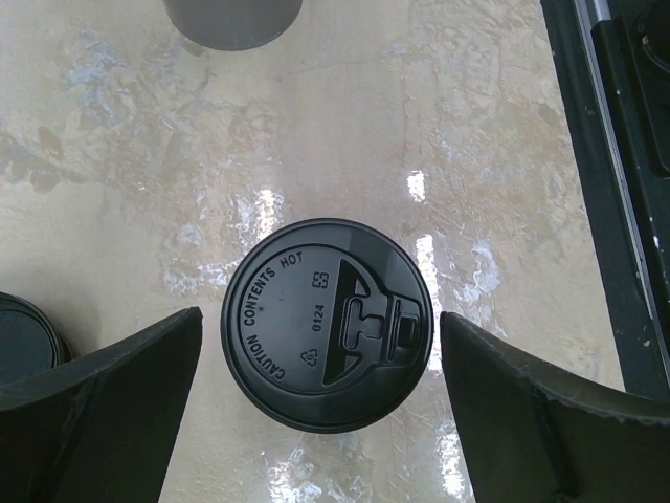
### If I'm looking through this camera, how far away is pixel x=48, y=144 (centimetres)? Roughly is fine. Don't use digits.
twenty-eight centimetres

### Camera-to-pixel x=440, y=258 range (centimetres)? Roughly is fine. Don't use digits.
twenty-eight centimetres

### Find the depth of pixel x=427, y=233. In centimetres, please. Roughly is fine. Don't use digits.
twenty-eight centimetres

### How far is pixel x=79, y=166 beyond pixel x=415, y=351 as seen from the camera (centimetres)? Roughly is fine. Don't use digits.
eleven centimetres

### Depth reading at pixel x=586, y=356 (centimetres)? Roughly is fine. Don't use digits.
twenty-seven centimetres

